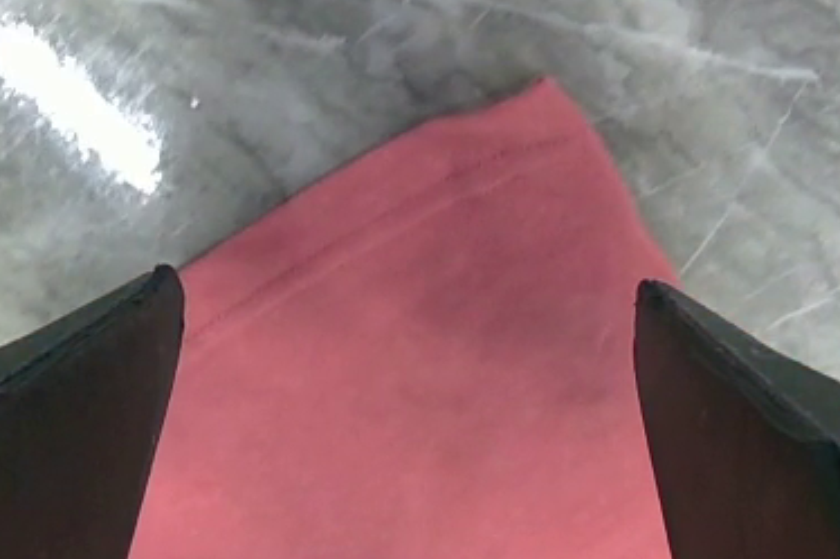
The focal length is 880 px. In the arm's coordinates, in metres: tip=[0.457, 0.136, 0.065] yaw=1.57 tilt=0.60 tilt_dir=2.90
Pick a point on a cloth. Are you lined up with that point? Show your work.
Cloth: pixel (400, 528)
Spot straight below the gripper: (379, 207)
Gap right in the image ≈ 0.005 m
Gap up in the image ≈ -0.089 m
Image right, in the arm's axes = (cos(yaw), sin(yaw)) = (cos(1.57), sin(1.57)) = (0.001, 1.000)
Image up, in the arm's axes = (-sin(yaw), cos(yaw)) = (-1.000, 0.001)
Move = gap right * image right + gap up * image up = 0.005 * (0.001, 1.000) + (-0.089) * (-1.000, 0.001) = (0.089, 0.005) m
Target = tip + move = (0.457, 0.136) + (0.089, 0.005) = (0.546, 0.141) m
Length of the move = sqrt(0.089^2 + 0.005^2) = 0.089 m
Lined up (within 0.02 m)? 0.089 >= 0.02, so no
